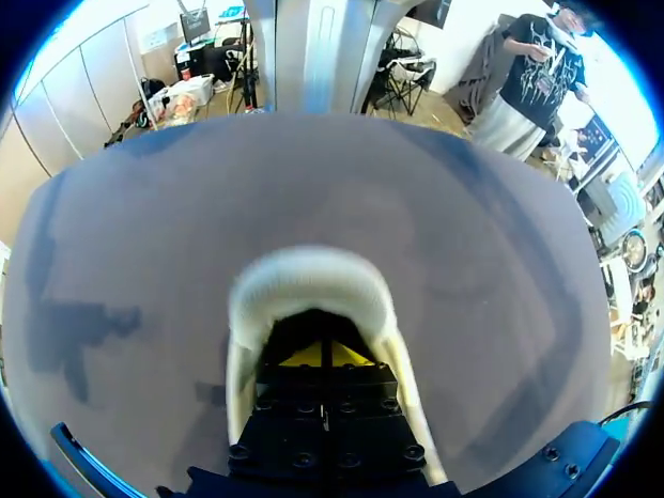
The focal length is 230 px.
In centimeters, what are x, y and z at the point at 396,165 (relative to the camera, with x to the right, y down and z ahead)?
(7.6, -9.9, 24.7)

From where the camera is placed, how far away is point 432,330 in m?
0.167

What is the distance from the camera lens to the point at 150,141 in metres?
0.230

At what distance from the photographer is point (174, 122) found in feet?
4.351

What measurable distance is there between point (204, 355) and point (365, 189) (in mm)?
208

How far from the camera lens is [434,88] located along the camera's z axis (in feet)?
6.842

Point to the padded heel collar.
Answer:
(308, 276)

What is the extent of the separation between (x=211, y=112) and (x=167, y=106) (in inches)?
18.33

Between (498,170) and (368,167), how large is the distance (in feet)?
0.848

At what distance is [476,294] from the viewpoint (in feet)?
0.614

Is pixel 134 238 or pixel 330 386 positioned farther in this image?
pixel 134 238

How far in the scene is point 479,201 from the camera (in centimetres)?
24.6

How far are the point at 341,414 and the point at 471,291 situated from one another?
0.603 feet

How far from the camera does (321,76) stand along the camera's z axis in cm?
44.0

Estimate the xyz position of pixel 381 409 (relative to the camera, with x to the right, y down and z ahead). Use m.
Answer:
(0.018, 0.056, 0.063)

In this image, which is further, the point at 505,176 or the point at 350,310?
the point at 505,176

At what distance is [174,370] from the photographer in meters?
0.125

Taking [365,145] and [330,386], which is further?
[365,145]
